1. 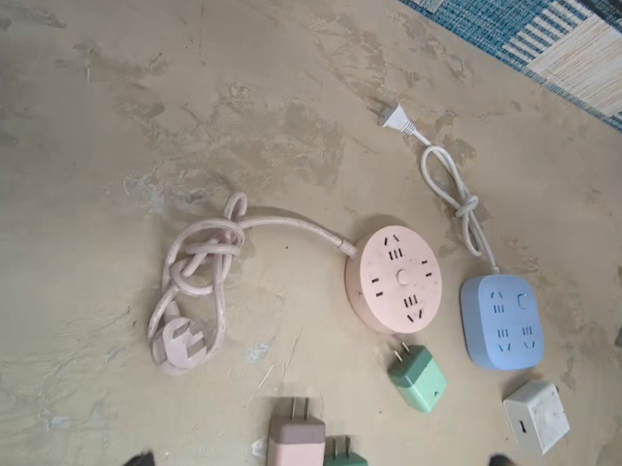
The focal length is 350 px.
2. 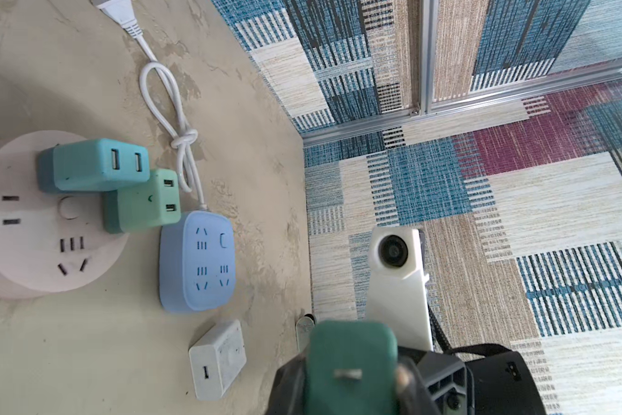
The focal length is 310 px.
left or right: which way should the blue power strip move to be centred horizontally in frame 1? Left
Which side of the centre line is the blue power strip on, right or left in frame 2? Left
